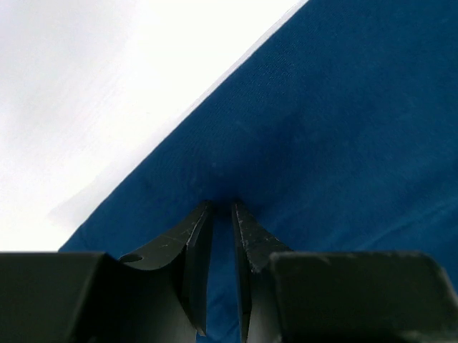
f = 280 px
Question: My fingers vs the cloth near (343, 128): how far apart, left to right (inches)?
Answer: Right 2.3in

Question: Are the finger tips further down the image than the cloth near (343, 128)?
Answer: Yes

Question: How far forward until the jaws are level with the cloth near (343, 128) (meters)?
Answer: 0.017m

